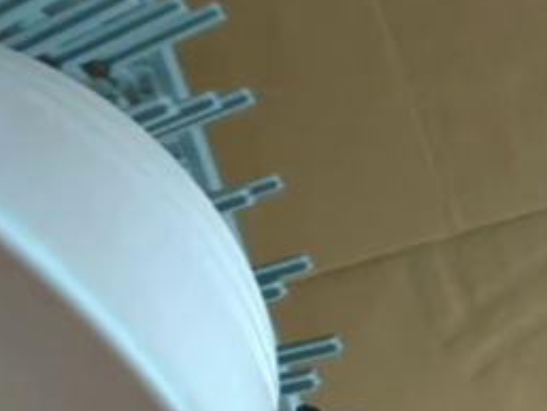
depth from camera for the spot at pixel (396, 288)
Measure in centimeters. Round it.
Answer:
53 cm.
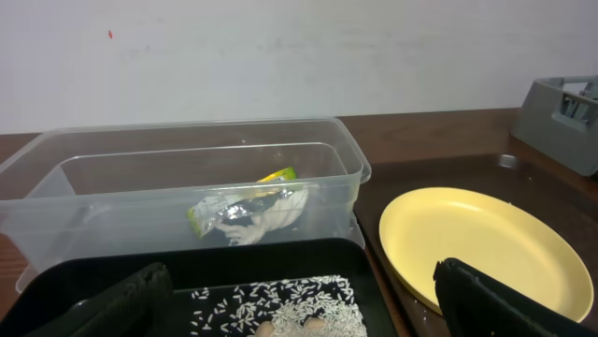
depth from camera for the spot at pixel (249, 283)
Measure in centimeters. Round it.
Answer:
28 cm.
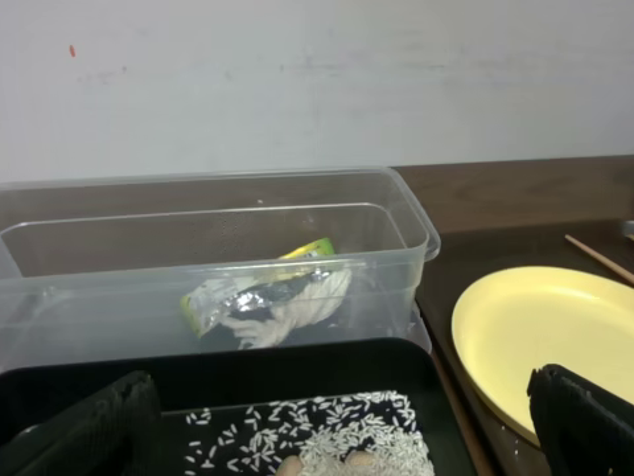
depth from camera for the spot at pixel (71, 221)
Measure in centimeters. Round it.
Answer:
35 cm.
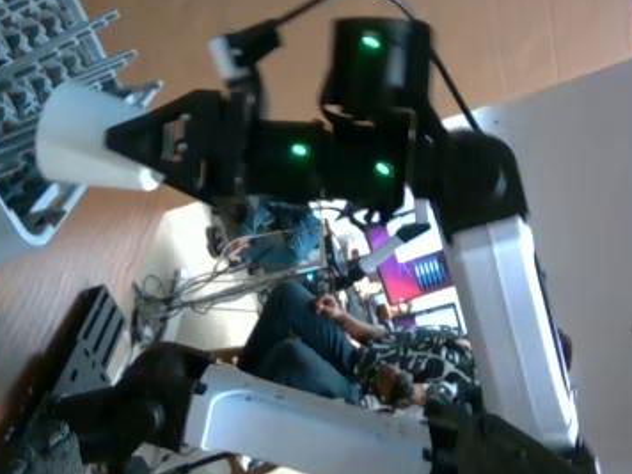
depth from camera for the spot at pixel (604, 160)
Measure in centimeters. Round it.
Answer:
396 cm.
